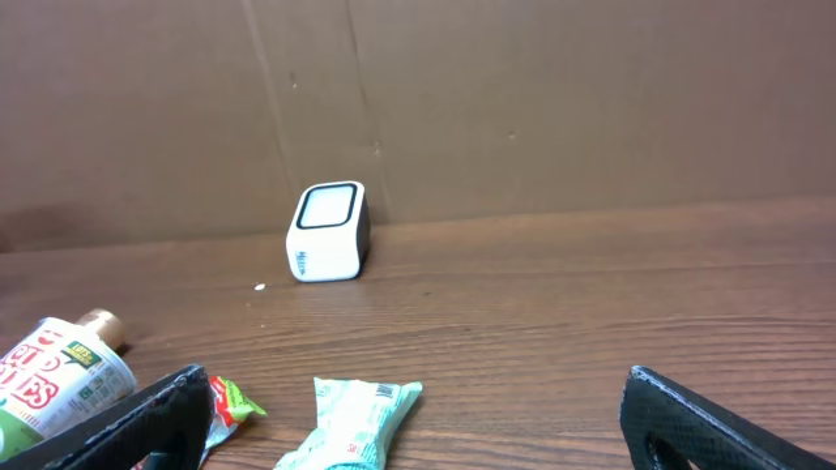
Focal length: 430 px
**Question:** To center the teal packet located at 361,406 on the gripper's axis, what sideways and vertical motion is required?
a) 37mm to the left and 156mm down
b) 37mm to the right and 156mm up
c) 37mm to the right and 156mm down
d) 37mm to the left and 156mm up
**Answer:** a)

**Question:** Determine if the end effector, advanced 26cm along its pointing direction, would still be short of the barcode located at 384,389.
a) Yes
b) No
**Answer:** b)

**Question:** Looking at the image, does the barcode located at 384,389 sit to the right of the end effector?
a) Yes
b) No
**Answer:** b)

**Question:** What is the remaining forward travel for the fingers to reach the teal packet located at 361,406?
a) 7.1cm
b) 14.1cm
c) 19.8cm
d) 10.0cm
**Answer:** b)

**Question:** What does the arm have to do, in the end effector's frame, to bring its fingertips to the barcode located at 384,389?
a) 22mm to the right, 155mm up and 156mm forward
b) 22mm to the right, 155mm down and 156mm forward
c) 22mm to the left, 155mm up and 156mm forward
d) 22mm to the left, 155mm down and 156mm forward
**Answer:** d)

